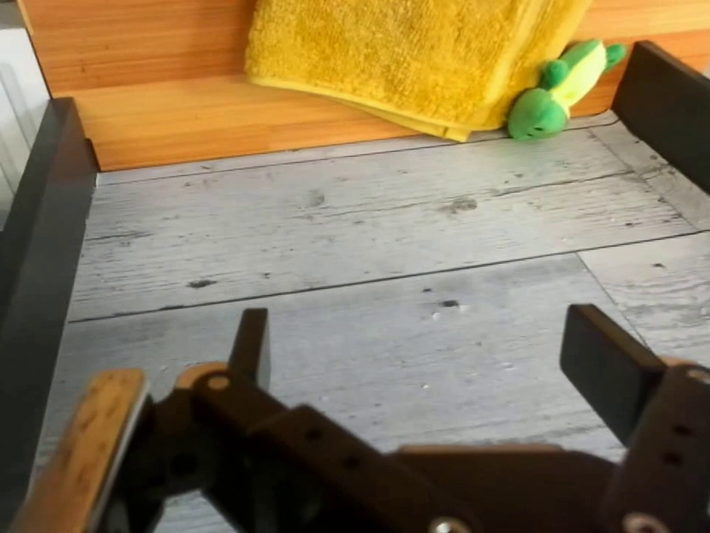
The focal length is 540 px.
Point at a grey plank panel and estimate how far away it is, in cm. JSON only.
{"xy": [338, 221], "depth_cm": 27.8}
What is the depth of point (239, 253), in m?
0.262
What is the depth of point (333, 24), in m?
0.273
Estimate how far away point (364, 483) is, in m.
0.078
